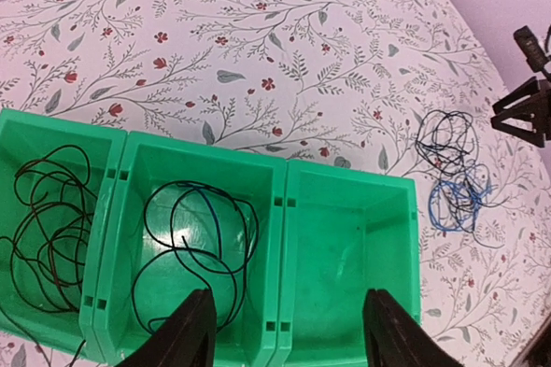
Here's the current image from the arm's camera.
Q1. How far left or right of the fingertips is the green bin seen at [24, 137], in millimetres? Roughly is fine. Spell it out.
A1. two hundred fourteen millimetres left

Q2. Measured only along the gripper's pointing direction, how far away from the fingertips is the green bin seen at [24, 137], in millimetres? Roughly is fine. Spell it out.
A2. one hundred sixteen millimetres

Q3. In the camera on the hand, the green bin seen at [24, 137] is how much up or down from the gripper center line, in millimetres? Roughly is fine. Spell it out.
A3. seven millimetres up

